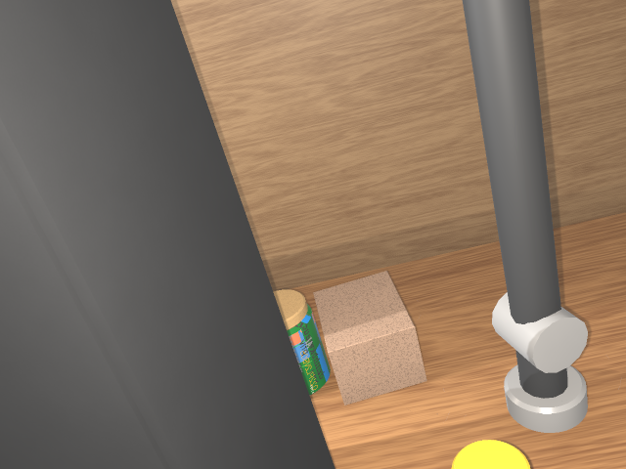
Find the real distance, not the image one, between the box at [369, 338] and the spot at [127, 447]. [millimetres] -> approximately 416 mm
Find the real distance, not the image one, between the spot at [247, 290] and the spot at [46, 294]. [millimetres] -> approximately 163 mm
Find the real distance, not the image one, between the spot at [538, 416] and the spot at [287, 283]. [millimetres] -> approximately 513 mm
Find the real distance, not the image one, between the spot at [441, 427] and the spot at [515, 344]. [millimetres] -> approximately 138 mm
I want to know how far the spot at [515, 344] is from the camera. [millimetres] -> approximately 572 mm
